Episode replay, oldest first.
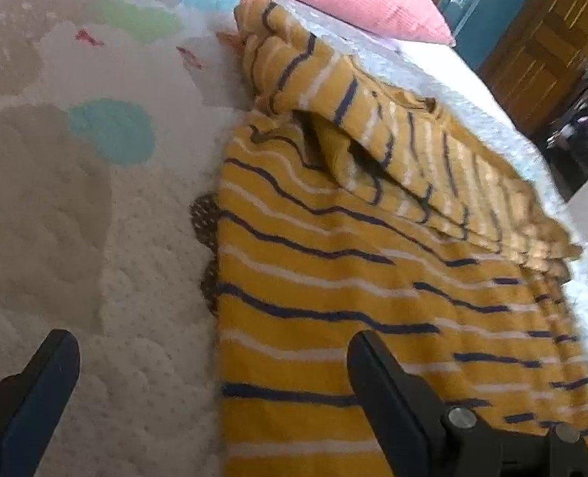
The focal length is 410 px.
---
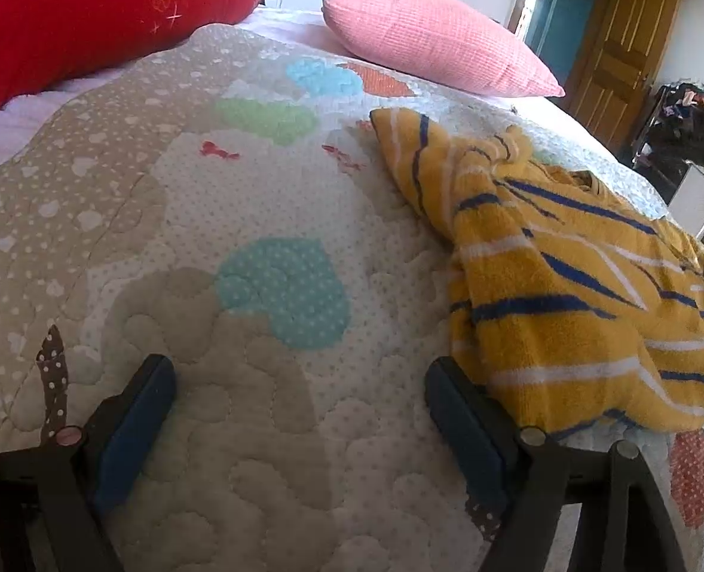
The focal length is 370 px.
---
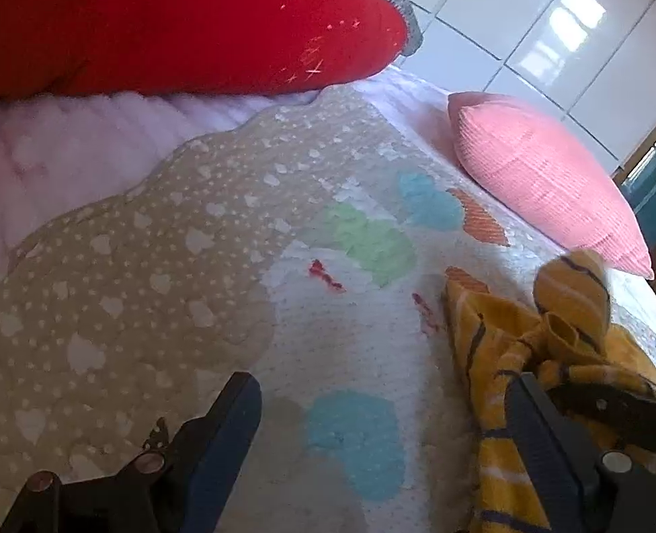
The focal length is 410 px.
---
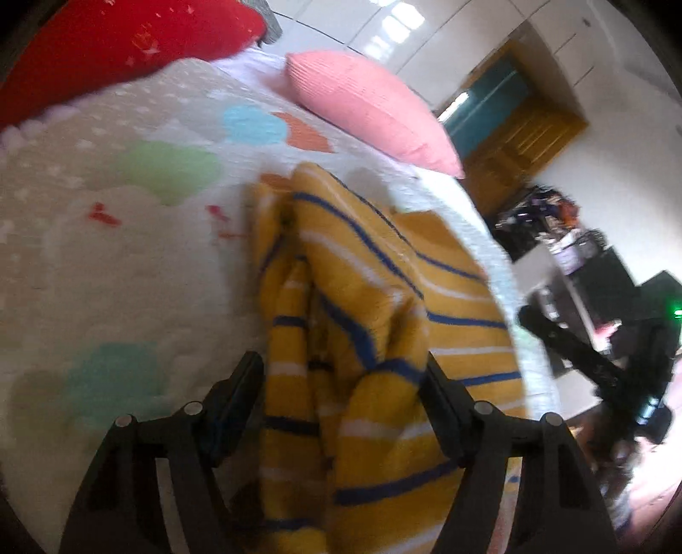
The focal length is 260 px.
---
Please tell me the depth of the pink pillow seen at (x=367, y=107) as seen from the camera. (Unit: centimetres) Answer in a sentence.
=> From the lens, the pink pillow seen at (x=367, y=107) is about 38.7 cm away.
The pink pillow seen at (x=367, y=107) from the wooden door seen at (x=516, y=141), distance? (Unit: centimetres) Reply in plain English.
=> Straight-line distance, the pink pillow seen at (x=367, y=107) to the wooden door seen at (x=516, y=141): 295.0 cm.
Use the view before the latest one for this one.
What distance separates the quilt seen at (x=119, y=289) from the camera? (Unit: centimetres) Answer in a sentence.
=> The camera depth at the quilt seen at (x=119, y=289) is 17.4 cm.
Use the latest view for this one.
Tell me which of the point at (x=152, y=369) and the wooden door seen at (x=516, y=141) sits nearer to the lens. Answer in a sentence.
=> When the point at (x=152, y=369) and the wooden door seen at (x=516, y=141) are compared by distance to the camera, the closer is the point at (x=152, y=369).
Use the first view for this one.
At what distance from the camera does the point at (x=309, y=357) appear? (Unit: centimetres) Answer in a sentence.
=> The estimated depth of the point at (x=309, y=357) from the camera is 16.3 cm.
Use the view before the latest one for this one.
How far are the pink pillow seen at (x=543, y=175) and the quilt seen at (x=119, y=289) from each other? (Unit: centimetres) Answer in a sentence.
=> From the pink pillow seen at (x=543, y=175) to the quilt seen at (x=119, y=289) it is 55.5 cm.
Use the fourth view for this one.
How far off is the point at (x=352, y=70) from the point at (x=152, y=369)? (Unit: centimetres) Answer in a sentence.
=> The straight-line distance between the point at (x=152, y=369) and the point at (x=352, y=70) is 49.7 cm.
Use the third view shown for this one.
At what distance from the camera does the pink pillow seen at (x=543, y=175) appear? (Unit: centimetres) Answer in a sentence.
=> The pink pillow seen at (x=543, y=175) has a depth from the camera of 52.8 cm.
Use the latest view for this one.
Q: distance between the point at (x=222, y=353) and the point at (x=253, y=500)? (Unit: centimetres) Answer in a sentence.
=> As the crow flies, the point at (x=222, y=353) to the point at (x=253, y=500) is 7.4 cm.
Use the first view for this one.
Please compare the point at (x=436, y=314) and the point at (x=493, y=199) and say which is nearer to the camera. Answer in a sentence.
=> Looking at the point at (x=436, y=314) and the point at (x=493, y=199), what sits nearer the lens is the point at (x=436, y=314).
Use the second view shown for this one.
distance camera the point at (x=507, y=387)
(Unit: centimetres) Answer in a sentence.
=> Relative to the camera, the point at (x=507, y=387) sits at a depth of 9.4 cm.
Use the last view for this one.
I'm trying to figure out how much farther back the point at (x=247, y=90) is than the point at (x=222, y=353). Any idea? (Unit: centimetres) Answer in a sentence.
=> The difference in camera distance, the point at (x=247, y=90) minus the point at (x=222, y=353), is 19.3 cm.
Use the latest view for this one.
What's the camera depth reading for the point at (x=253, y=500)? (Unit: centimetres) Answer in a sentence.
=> Relative to the camera, the point at (x=253, y=500) sits at a depth of 8.3 cm.
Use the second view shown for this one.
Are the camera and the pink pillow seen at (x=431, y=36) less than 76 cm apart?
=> yep
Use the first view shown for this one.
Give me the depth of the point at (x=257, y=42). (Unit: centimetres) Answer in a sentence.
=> The z-distance from the camera to the point at (x=257, y=42) is 29.3 cm.
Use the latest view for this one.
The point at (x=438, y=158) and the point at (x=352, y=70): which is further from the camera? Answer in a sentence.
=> Of the point at (x=438, y=158) and the point at (x=352, y=70), the more distant from the viewpoint is the point at (x=438, y=158).
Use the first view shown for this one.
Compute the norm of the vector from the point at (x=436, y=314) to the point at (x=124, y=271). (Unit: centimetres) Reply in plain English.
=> Straight-line distance, the point at (x=436, y=314) to the point at (x=124, y=271): 17.4 cm.
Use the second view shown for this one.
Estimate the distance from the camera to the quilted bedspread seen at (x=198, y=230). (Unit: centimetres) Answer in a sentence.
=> The range from the camera to the quilted bedspread seen at (x=198, y=230) is 14.8 cm.
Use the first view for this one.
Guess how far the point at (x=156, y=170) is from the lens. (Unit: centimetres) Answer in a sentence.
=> The picture puts the point at (x=156, y=170) at a depth of 19.7 cm.
